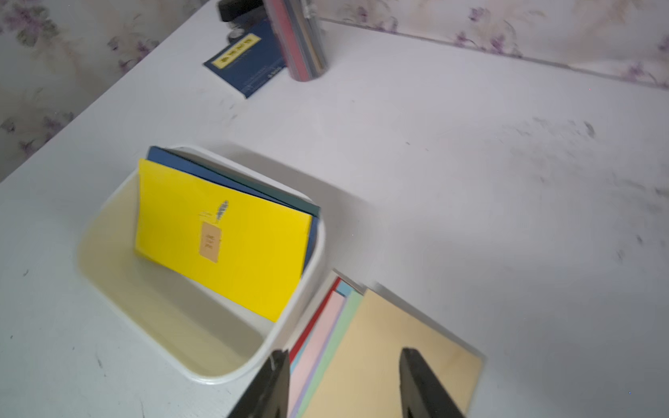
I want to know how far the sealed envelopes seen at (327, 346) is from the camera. ~25.3 centimetres
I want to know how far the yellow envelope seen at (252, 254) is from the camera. ~26.2 centimetres
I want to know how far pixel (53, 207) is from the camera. ~40.0 centimetres
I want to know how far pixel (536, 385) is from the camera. ~21.5 centimetres
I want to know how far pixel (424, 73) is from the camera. ~40.5 centimetres
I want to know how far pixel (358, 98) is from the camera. ~40.3 centimetres
